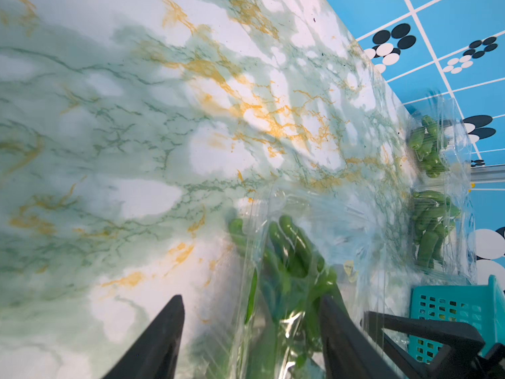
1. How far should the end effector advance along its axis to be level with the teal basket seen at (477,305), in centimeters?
around 14.9 cm
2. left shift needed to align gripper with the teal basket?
no
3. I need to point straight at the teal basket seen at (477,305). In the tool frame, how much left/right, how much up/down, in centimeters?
right: 33.3 cm, then down: 21.1 cm
